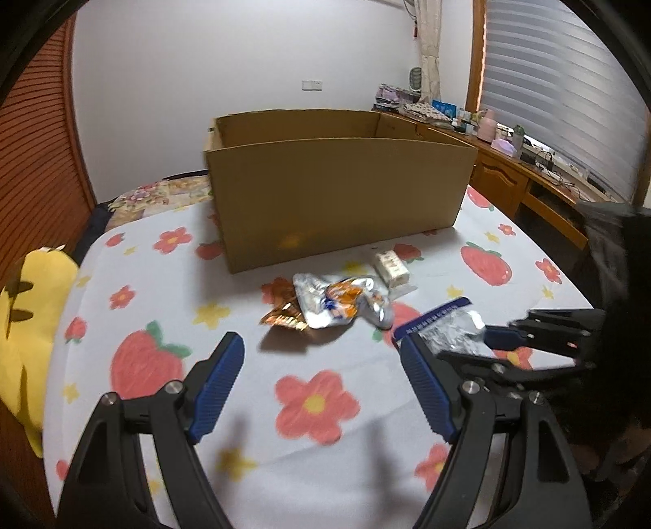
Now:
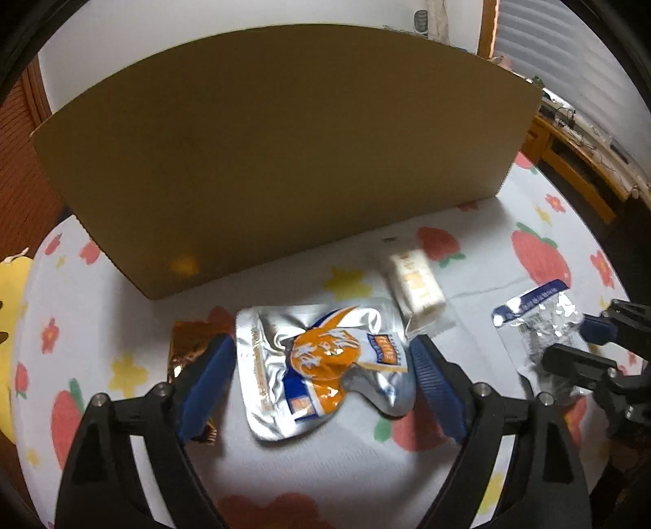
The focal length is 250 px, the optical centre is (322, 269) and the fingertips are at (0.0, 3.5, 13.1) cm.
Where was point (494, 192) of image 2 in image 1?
[450, 224]
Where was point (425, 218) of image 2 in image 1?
[401, 239]
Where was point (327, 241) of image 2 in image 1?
[341, 248]
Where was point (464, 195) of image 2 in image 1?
[428, 226]
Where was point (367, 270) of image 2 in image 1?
[364, 263]
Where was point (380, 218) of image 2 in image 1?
[371, 236]
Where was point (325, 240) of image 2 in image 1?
[340, 247]
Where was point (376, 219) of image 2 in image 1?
[369, 237]
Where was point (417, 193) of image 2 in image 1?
[393, 222]
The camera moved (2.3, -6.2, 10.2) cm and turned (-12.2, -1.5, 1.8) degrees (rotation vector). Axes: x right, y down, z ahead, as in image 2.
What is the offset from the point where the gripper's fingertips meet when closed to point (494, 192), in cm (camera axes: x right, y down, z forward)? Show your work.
Match in image 1: (450, 224)
Lens distortion: too large to triangulate
Estimated depth ~ 18.6 cm
Right of the camera ~ 16.2 cm
Down from the camera ~ -7.3 cm
From the fingertips = (right, down, depth) - fingertips = (16.2, -7.3, 18.6) - (0.0, 3.5, 13.1) = (16.2, -10.8, 5.5) cm
Between the fingers? no
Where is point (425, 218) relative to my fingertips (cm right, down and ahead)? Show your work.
Match in image 1: (401, 239)
Lens distortion: small
Corrected for the turn = (401, 239) rotated by (12.2, 1.5, -1.8) degrees = (411, 179)
Parallax in y = 179 - 218 = -39 px
Pixels from centre = 179 - 269 = -90 px
Depth = (focal length * move down - pixels from centre * move ahead) / parallax = (250 * (-6.2) - (-90) * 10.2) / (-39) = (-1550 - (-918)) / (-39) = -632 / (-39) = 16.2 cm
Right of the camera ~ 7.2 cm
Down from the camera ~ -3.6 cm
From the fingertips = (right, down, depth) - fingertips = (7.2, -3.6, 16.2) - (0.0, 3.5, 13.1) = (7.2, -7.1, 3.1) cm
Between the fingers? no
